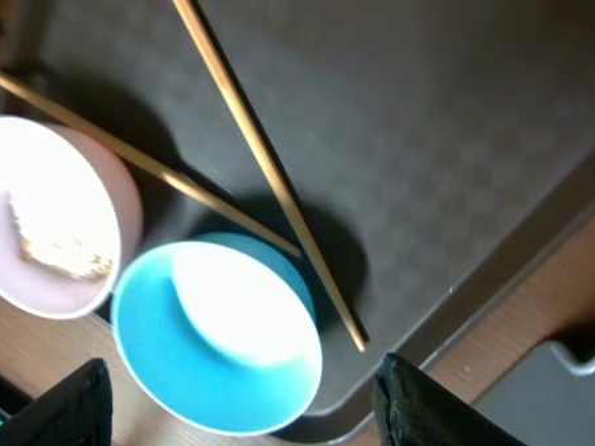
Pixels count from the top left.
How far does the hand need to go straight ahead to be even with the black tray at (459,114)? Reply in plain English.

Looking down the gripper's axis, the fingertips are behind the black tray at (459,114) by 13 cm.

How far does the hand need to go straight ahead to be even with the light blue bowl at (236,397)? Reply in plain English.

Looking down the gripper's axis, the fingertips are behind the light blue bowl at (236,397) by 13 cm.

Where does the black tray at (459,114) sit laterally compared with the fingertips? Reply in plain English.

The horizontal offset in the image from the tool tip to the black tray at (459,114) is 10 cm right.

